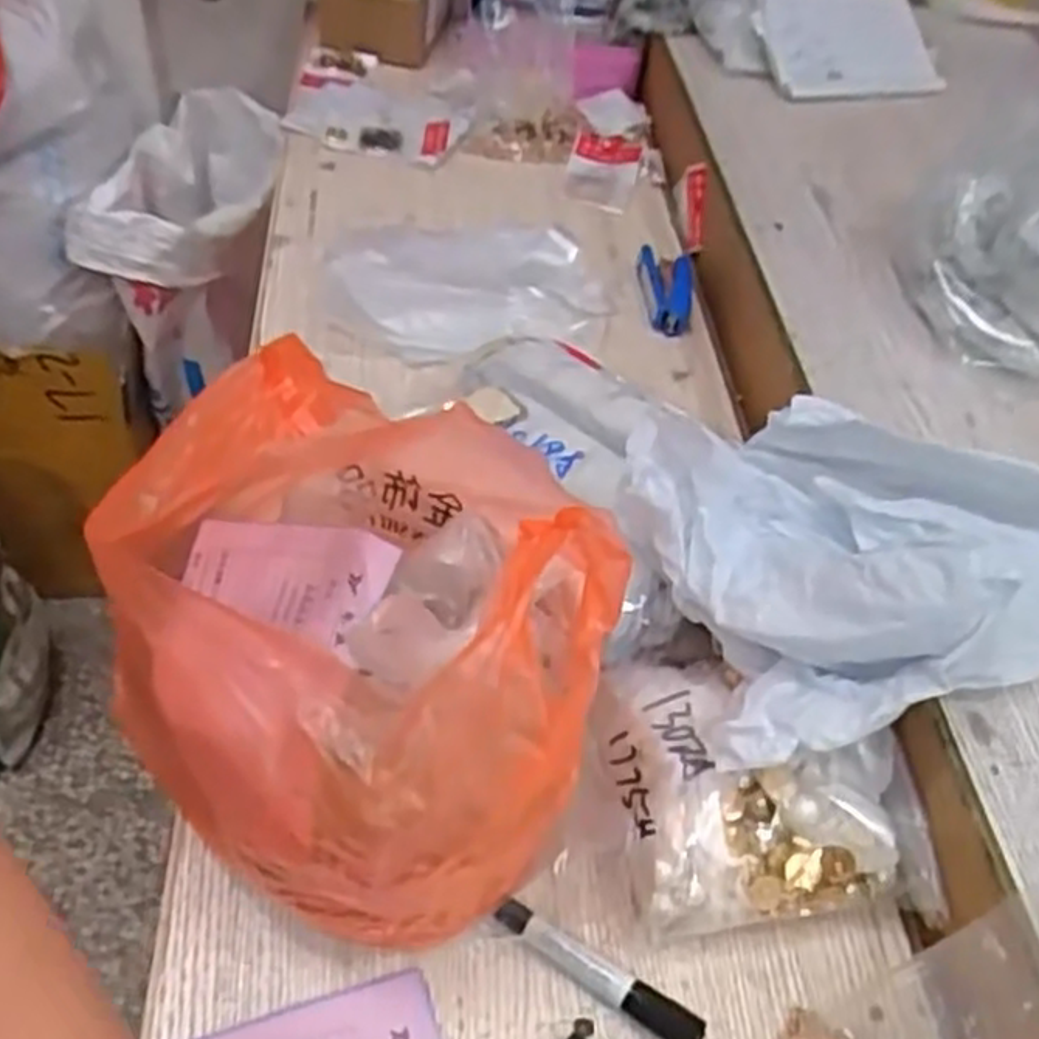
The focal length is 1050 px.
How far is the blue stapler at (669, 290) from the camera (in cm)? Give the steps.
Edge pixels: (680, 254), (680, 336)
True span ≈ 8.2 cm
Apparent span = 336 - 254 = 82 px
Depth = focal length * true span / apparent span = 1050 * 8.2 / 82 = 105.0 cm
